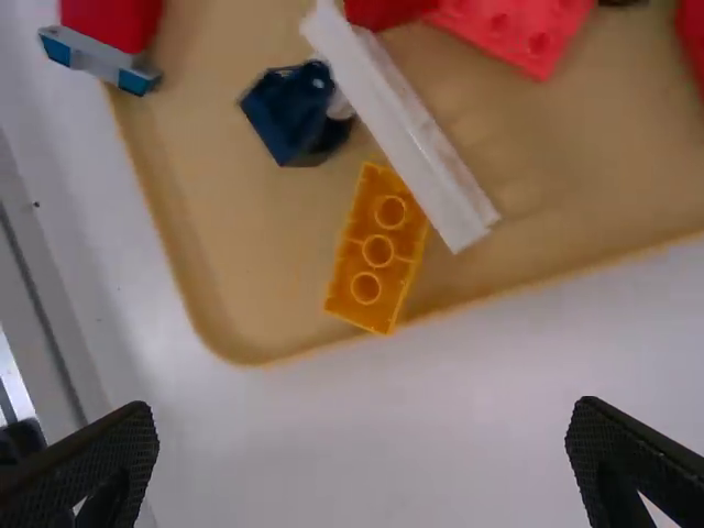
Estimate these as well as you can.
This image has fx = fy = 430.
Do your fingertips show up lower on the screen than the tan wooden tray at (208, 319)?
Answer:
Yes.
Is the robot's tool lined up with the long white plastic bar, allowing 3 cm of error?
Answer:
No.
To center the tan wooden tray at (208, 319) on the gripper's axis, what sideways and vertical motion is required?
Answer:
Left by 7.9 cm and down by 4.8 cm.
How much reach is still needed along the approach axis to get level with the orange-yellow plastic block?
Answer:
9.0 cm.
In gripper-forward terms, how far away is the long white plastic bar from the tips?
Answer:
8.1 cm.
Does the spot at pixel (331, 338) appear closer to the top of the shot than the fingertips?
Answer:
Yes.
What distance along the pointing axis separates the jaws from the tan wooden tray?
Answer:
11.6 cm.
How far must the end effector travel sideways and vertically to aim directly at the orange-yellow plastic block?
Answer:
Right by 0.7 cm and up by 0.4 cm.
